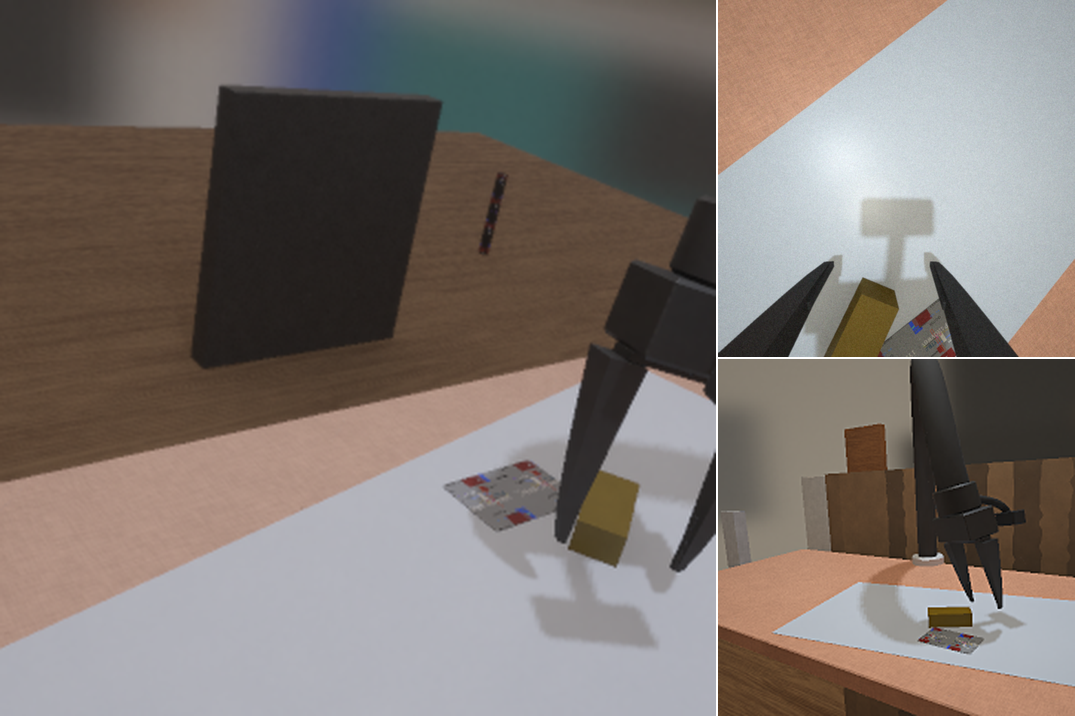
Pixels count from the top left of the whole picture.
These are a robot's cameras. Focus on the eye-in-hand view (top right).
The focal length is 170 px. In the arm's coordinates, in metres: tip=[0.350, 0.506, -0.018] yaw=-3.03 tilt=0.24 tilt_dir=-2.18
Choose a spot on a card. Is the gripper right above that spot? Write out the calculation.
Card: at (921, 337)
Where the gripper would land: (879, 249)
Offset right in the picture ≈ 0.038 m
Offset up in the picture ≈ -0.079 m
Picture right, in the arm's axes = (cos(yaw), sin(yaw)) = (cos(-3.03), sin(-3.03)) = (-0.994, -0.111)
Picture up, in the arm's axes = (-sin(yaw), cos(yaw)) = (0.111, -0.994)
Move = offset right × picture right + offset up × picture up = 0.038 × (-0.994, -0.111) + (-0.079) × (0.111, -0.994) = (-0.047, 0.074) m
Target = tip + move = (0.350, 0.506) + (-0.047, 0.074) = (0.303, 0.580) m
Length of the move = √((-0.047)² + 0.074²) = 0.088 m
Lined up (within 0.02 m)? 0.088 ≥ 0.02, so no
